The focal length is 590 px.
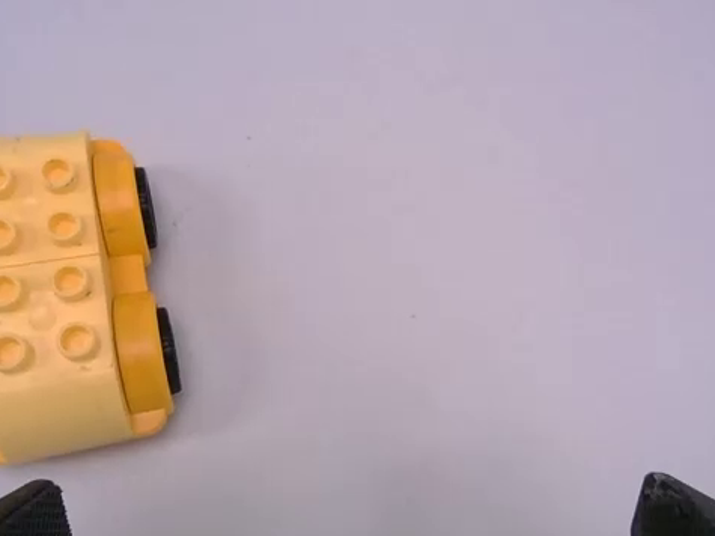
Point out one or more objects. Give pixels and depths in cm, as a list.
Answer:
- yellow car (42, 401): 14.4 cm

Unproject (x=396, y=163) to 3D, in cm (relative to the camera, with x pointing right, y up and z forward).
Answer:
(1.5, 4.1, 23.6)

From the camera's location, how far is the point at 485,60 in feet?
0.87

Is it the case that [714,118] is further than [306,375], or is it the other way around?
[714,118]

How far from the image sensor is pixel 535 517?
19.8 cm

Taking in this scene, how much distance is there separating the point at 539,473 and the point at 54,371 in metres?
0.16

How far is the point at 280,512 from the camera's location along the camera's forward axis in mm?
181

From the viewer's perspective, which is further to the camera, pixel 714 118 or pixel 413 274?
pixel 714 118

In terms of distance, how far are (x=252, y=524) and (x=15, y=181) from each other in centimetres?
12.0

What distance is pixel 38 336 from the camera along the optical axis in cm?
14.7

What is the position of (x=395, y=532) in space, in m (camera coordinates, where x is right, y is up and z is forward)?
(0.012, -0.085, 0.186)

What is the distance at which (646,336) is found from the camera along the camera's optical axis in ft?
0.77

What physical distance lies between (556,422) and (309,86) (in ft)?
0.52

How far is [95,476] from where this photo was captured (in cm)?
17.3

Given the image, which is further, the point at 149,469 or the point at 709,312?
the point at 709,312

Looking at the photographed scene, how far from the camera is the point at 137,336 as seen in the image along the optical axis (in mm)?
156

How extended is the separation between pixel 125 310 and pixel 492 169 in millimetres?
155

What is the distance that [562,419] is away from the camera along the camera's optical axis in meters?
0.21
